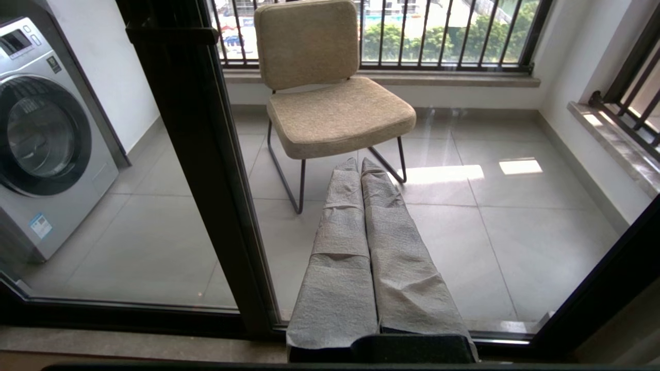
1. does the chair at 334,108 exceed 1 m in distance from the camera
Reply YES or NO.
YES
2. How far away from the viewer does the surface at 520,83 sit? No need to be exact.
2.0 m
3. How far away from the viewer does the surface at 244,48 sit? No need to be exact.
2.1 m
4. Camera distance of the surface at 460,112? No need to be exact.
2.1 m
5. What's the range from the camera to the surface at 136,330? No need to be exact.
1.1 m
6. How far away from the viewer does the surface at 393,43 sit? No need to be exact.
2.0 m
